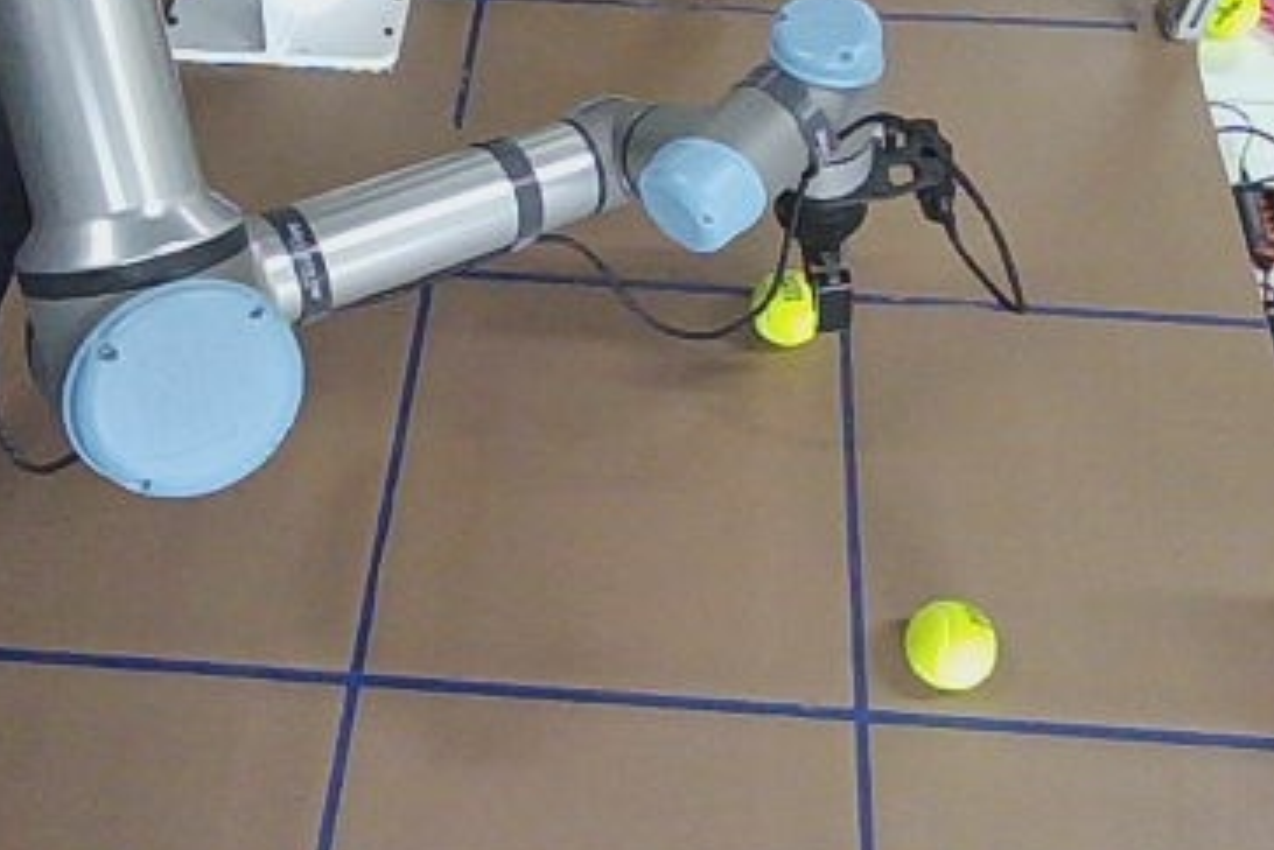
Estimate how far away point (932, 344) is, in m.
1.21
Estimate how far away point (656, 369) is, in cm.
119.3
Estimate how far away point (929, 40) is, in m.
1.44
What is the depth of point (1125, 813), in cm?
96.7
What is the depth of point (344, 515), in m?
1.11
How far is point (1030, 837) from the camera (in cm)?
95.6
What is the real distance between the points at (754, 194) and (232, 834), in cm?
60.6
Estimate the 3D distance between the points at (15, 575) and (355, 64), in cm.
63.1
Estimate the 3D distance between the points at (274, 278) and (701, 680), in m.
0.47
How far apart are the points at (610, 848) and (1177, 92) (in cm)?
99.0
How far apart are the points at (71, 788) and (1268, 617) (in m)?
0.96
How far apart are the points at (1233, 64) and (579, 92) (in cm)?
81.0
